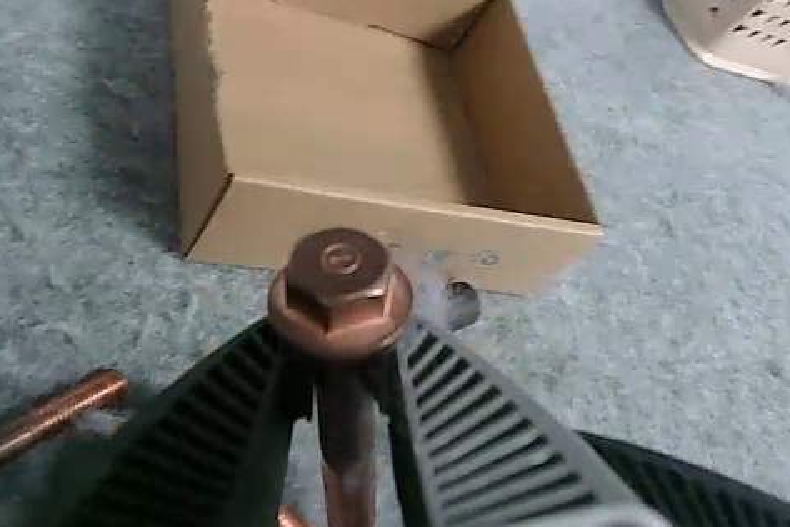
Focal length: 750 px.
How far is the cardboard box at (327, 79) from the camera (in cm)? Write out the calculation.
Actual size ≈ 16.0 cm
Edge pixels: (176, 64), (549, 102)
Apparent size = sqrt((549 - 176)^2 + (102 - 64)^2) = 375 px
Depth = focal length * actual size / apparent size = 750 * 16.0 / 375 = 32.0 cm
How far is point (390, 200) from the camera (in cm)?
25.2
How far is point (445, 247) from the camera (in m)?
0.283
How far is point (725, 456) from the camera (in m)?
0.328
